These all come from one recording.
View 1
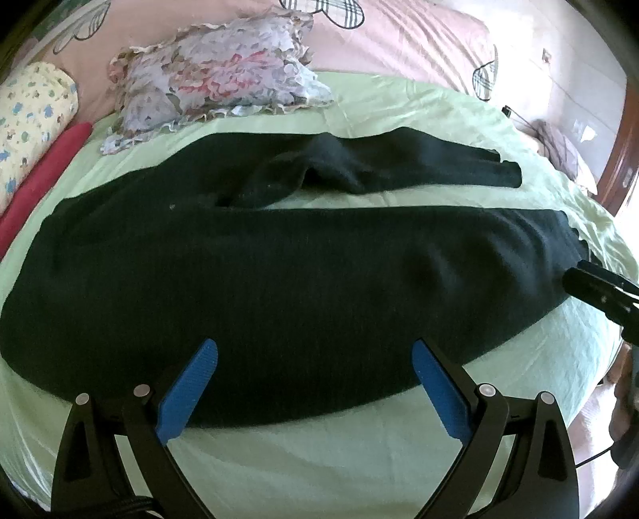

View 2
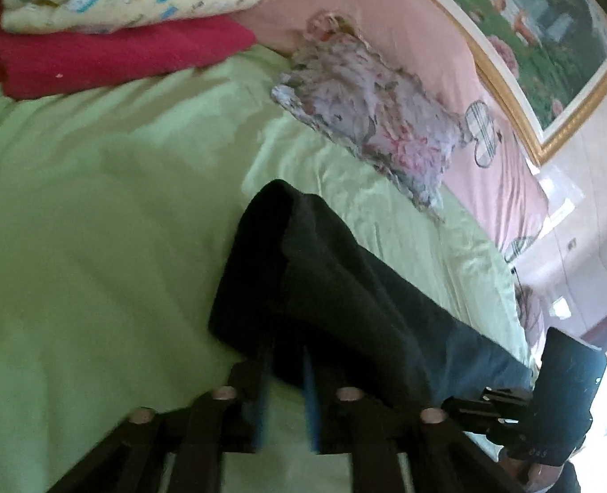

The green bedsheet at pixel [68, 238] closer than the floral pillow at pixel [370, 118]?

Yes

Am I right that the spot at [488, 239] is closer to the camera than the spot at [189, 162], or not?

No

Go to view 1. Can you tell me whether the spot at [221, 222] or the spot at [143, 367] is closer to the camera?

spot at [143, 367]

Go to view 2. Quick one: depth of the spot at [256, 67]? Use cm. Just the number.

43.8

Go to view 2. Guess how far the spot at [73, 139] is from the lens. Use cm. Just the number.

13.0

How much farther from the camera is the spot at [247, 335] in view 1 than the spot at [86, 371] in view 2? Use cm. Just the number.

5.1

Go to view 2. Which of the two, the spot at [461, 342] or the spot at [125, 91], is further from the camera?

spot at [461, 342]

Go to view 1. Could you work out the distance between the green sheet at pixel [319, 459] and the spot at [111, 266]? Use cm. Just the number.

19.8

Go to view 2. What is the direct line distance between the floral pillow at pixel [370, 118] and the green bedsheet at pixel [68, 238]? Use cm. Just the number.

49.9

